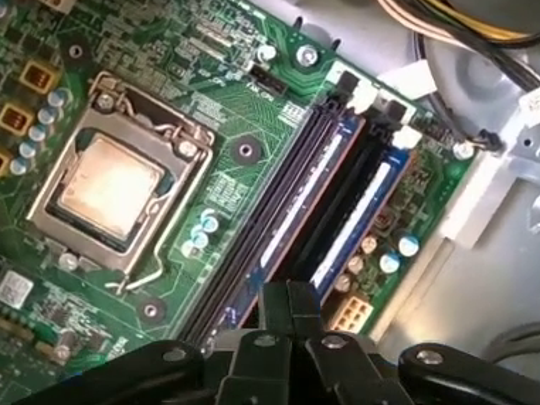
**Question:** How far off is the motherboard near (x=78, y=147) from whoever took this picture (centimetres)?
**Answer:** About 21.3 centimetres.

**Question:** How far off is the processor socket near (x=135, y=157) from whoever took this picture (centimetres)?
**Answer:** About 21.3 centimetres.

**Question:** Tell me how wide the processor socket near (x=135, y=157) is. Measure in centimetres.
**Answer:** It's about 4.9 centimetres across.

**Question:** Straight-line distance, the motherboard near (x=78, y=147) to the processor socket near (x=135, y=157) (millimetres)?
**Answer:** I get 22 millimetres.

